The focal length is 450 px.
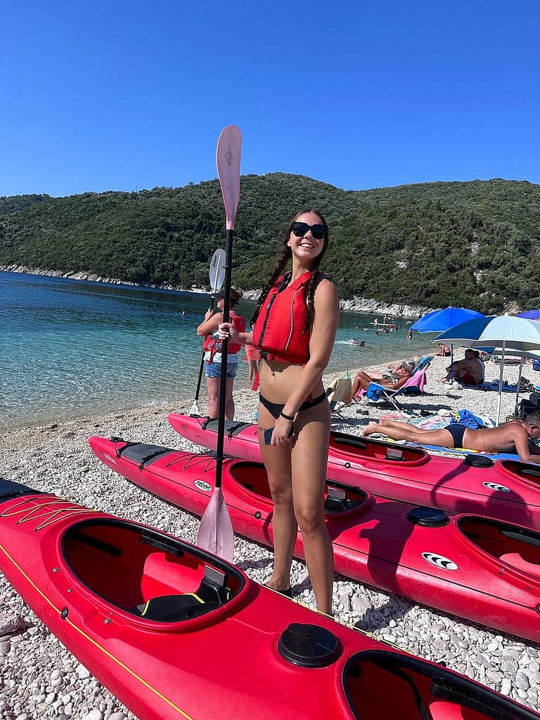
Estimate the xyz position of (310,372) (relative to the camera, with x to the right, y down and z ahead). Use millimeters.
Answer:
(203, 62, 2266)

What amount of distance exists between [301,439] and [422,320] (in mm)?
10976

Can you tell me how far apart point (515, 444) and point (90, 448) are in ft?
19.0

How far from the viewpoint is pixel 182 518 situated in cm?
449

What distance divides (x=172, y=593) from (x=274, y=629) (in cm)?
99

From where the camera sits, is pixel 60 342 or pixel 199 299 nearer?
pixel 60 342

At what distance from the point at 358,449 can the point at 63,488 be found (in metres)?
3.49

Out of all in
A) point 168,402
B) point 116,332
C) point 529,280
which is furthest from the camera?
point 529,280

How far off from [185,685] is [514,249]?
300 ft

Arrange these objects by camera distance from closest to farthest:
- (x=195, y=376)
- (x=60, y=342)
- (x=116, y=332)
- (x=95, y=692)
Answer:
1. (x=95, y=692)
2. (x=195, y=376)
3. (x=60, y=342)
4. (x=116, y=332)

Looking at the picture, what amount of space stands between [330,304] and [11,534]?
106 inches

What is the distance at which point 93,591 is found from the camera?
2412 millimetres

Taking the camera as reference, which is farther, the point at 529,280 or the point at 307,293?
the point at 529,280

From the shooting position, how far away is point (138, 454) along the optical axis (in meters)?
5.20

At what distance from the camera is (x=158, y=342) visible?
75.2 feet

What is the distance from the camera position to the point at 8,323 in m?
24.3

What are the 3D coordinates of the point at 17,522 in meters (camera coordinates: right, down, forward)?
(-1.81, 1.16, 3.24)

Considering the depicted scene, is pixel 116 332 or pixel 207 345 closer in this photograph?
pixel 207 345

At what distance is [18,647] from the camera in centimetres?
268

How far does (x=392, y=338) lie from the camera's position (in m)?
39.4

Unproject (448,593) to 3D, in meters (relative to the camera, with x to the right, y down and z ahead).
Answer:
(1.20, 1.57, 3.02)

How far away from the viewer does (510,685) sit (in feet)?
8.45

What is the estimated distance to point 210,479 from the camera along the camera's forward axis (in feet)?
14.8
